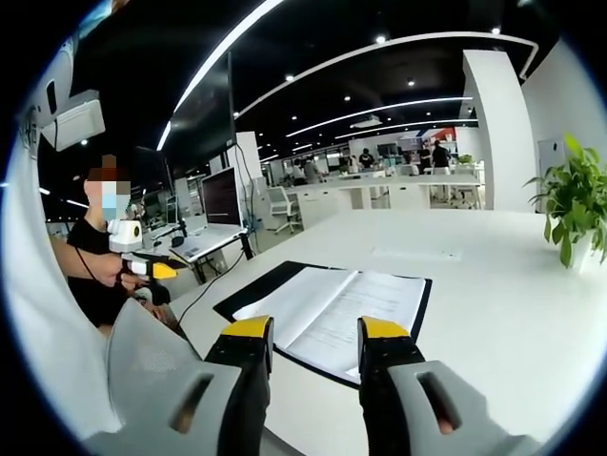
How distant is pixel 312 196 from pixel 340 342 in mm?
2943

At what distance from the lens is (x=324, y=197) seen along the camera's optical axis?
2986mm

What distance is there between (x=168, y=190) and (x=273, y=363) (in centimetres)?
168.5

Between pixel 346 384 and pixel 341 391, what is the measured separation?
0.013 metres

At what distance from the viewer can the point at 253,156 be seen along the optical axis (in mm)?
4815

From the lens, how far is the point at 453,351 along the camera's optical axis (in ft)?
0.679

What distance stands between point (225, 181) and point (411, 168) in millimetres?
4231

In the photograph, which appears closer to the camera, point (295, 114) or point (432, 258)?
point (432, 258)

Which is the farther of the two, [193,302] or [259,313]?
[193,302]

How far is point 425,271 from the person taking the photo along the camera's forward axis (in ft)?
1.474

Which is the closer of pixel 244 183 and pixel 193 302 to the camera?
pixel 193 302

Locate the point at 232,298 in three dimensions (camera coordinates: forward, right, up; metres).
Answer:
(0.534, -0.209, -0.202)

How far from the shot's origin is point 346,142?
212.68 inches

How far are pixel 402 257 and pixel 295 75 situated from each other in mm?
3295

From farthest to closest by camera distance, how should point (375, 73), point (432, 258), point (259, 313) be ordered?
1. point (375, 73)
2. point (432, 258)
3. point (259, 313)

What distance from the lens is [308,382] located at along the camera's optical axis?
0.793ft

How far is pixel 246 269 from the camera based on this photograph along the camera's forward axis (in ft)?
2.361

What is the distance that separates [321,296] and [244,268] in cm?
38.6

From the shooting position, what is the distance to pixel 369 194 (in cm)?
348.0

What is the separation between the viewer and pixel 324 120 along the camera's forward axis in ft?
16.547

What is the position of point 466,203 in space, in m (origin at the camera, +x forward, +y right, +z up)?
(2.988, 3.192, 0.502)

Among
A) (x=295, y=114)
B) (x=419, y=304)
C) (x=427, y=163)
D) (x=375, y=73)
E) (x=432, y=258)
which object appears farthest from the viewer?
(x=295, y=114)

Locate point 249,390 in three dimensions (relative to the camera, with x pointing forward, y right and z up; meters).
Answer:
(0.050, -0.019, -0.055)
